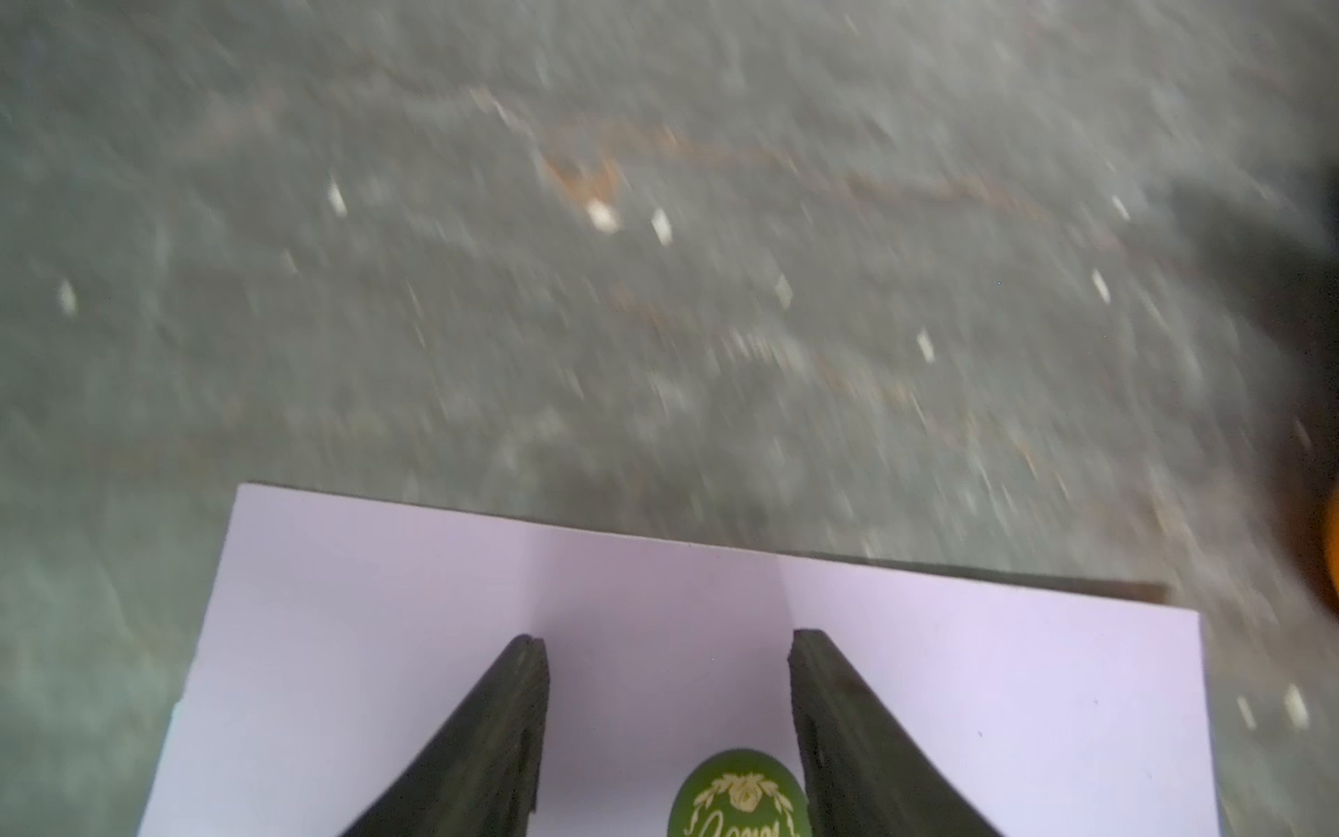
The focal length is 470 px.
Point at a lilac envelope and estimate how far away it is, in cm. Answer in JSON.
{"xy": [348, 615], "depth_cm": 8.9}
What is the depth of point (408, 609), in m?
0.091
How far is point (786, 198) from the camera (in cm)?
11.5
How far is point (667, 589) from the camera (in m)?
0.099
